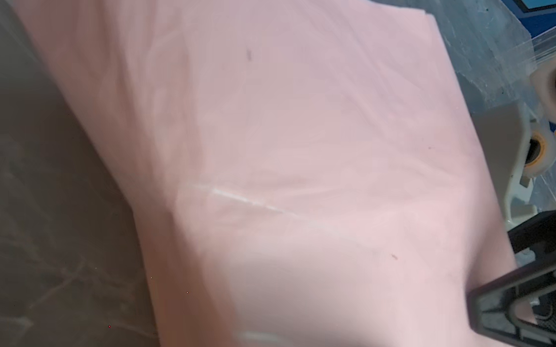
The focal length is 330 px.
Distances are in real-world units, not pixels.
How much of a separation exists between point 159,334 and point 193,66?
98mm

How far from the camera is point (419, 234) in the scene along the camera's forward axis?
4.08 inches

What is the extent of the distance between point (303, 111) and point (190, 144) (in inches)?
1.15

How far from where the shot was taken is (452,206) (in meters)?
0.119

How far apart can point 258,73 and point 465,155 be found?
10.1 centimetres

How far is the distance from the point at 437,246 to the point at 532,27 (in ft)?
2.161

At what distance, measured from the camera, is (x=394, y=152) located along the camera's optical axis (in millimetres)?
102

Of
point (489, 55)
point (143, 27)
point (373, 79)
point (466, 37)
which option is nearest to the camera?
point (143, 27)

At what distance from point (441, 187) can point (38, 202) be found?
5.47 inches

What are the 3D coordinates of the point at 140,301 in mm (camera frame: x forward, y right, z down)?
(127, -51, 45)

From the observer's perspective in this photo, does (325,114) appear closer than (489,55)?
Yes

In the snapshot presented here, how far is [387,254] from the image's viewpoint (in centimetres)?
9.1

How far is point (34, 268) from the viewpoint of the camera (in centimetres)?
11.4

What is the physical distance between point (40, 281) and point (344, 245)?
10.0 centimetres

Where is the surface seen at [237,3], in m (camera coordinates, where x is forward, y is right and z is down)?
(0.082, -0.009, -0.036)

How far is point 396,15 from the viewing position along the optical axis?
137 millimetres

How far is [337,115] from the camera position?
0.090 m

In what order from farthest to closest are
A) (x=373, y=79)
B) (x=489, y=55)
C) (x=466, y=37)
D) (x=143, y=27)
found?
(x=489, y=55)
(x=466, y=37)
(x=373, y=79)
(x=143, y=27)

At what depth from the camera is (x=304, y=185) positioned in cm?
7.7

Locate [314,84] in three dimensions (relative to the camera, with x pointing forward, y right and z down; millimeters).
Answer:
(88, 10, -21)

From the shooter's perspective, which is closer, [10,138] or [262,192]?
[262,192]

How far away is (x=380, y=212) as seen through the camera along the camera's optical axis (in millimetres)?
90

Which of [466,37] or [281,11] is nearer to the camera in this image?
[281,11]
